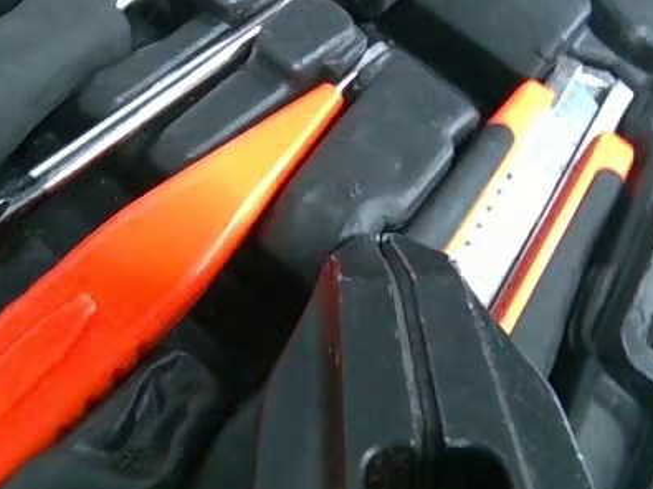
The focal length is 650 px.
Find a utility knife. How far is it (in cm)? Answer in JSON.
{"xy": [544, 182], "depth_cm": 11.7}
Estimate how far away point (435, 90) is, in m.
0.117
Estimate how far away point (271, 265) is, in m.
0.101
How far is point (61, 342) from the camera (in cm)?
8.2
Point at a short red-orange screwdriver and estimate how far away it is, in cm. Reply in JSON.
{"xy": [129, 306], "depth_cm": 8.7}
